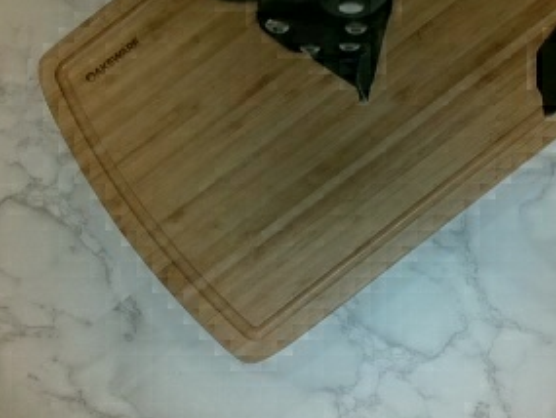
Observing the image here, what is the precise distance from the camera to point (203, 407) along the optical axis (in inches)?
17.76

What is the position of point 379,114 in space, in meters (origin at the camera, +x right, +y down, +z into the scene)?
(0.074, -0.069, 0.434)

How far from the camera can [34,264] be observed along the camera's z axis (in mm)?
486

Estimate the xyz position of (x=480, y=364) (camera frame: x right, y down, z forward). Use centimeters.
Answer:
(14.5, 11.2, 42.1)

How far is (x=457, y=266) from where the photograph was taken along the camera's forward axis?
0.432 m

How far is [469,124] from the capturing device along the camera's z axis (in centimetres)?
42.4

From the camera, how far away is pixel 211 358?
0.454m

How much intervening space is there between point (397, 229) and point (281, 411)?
0.513ft

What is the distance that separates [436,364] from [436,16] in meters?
0.253

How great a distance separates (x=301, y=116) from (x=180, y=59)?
10.3 cm

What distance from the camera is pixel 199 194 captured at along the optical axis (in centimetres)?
45.1

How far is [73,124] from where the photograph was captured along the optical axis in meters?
0.474

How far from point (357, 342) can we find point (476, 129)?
0.177 m

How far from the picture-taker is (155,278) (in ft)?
1.538

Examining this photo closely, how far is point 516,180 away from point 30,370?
1.283ft

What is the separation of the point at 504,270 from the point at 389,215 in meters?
0.094

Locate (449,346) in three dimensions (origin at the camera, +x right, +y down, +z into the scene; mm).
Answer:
(124, 100, 426)

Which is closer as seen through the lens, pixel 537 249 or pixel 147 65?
pixel 537 249

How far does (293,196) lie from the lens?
1.443ft

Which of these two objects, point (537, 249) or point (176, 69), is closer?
point (537, 249)

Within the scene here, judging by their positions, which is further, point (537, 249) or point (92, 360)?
point (92, 360)
